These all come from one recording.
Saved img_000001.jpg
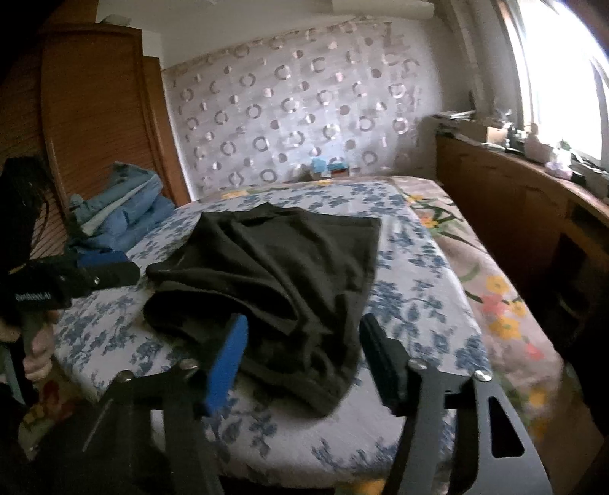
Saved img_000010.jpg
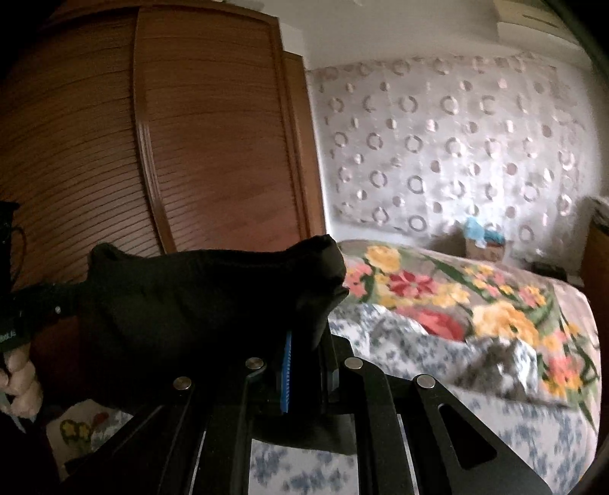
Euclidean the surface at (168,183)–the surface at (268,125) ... 0.6 m
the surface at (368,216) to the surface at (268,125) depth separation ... 0.9 m
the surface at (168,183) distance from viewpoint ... 0.7 m
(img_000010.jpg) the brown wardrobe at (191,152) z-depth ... 0.7 m
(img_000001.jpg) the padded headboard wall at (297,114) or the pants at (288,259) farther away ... The padded headboard wall
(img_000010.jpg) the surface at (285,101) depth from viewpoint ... 1.0 m
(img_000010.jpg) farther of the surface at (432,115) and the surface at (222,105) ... The surface at (432,115)
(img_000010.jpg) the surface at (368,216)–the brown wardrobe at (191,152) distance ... 1.5 m
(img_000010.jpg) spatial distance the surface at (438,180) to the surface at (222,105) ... 1.4 m
